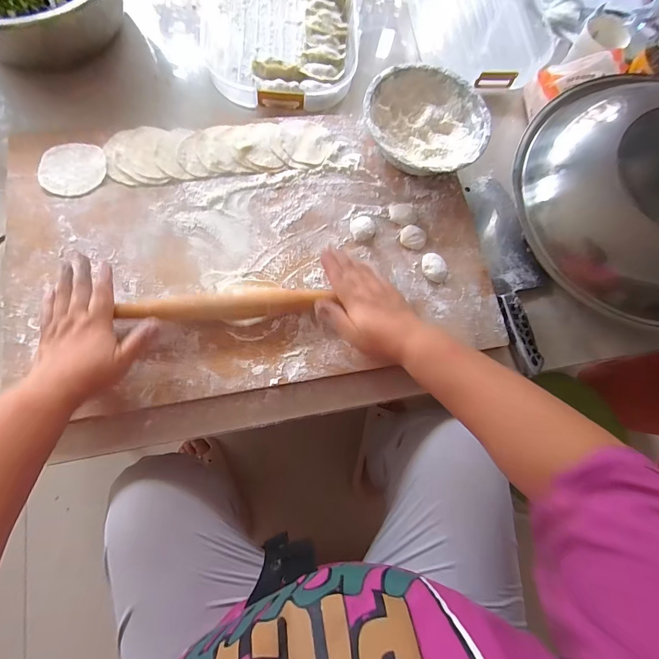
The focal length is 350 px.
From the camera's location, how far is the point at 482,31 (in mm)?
595

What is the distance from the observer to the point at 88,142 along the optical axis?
0.447m

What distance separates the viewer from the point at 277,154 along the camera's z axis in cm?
45.7

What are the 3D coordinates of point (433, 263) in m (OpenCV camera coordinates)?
(0.131, -0.082, 0.442)

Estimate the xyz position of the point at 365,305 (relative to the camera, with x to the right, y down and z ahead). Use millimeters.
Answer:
(39, -26, 379)

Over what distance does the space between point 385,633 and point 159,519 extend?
291mm

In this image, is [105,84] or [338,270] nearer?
[338,270]

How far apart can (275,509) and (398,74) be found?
84.5 centimetres

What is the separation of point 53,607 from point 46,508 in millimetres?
179

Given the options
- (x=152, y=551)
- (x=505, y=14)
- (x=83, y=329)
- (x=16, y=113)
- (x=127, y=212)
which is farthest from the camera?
(x=505, y=14)

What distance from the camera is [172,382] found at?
1.251 ft

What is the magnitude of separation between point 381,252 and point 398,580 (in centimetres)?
33.9

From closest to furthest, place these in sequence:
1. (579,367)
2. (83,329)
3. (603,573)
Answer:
(603,573), (83,329), (579,367)

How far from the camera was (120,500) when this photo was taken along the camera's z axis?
0.388 meters

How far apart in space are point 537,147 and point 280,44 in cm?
40.6

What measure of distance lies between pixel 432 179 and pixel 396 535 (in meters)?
0.465

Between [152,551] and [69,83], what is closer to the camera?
[152,551]

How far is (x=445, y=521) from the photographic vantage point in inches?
15.93

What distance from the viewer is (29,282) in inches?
15.17

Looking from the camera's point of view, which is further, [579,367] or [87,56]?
[579,367]

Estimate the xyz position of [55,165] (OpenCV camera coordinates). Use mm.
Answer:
(-329, -197, 422)

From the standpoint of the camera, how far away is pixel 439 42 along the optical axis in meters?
0.587

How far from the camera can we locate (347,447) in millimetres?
821
